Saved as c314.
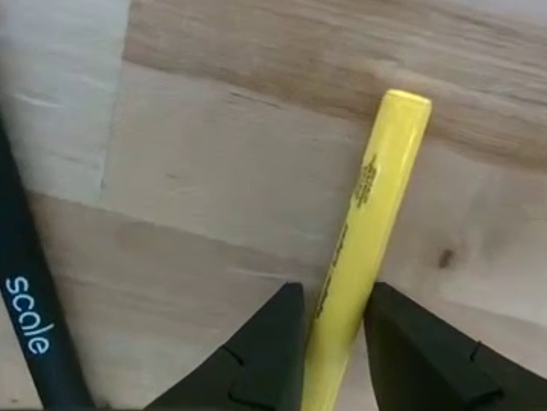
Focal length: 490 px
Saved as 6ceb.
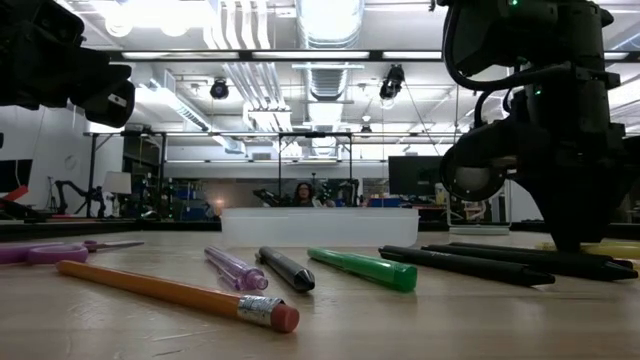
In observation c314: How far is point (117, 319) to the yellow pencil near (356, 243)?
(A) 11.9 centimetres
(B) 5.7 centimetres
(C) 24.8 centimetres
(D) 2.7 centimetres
(B)
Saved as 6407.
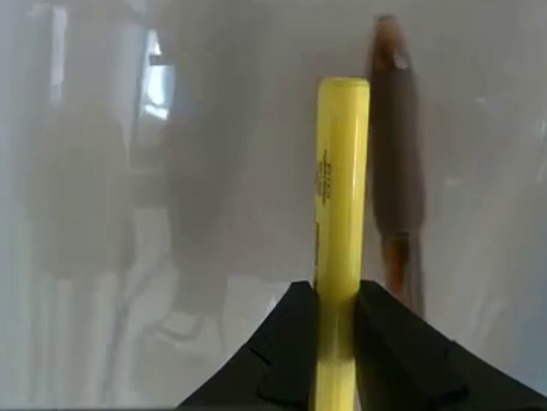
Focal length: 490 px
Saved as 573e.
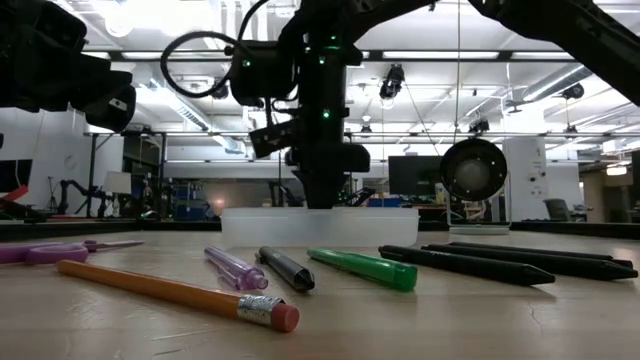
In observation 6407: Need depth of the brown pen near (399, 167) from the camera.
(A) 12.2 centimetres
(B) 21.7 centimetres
(A)
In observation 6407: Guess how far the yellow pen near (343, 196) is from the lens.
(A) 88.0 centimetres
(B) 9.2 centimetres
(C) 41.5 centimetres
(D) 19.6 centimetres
(B)
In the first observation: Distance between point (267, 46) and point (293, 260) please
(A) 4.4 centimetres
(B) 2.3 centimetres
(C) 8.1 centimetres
(A)
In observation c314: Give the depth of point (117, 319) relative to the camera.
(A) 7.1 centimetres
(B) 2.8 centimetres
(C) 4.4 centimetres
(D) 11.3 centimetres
(D)
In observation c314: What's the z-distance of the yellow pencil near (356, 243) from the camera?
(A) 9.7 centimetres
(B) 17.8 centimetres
(A)
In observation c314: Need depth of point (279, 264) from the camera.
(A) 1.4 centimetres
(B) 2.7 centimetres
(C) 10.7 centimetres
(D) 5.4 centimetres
(C)
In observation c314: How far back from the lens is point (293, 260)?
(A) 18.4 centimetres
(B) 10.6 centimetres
(B)
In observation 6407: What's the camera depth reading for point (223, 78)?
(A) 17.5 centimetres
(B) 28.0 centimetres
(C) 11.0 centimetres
(C)
